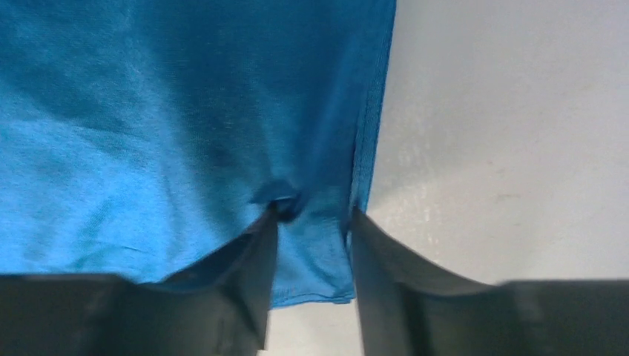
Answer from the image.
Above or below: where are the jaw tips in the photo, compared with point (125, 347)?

In the photo, the jaw tips are above point (125, 347).

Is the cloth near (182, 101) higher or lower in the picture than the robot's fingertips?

The cloth near (182, 101) is higher in the picture.

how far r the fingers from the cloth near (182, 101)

The fingertips are 7.3 centimeters from the cloth near (182, 101).

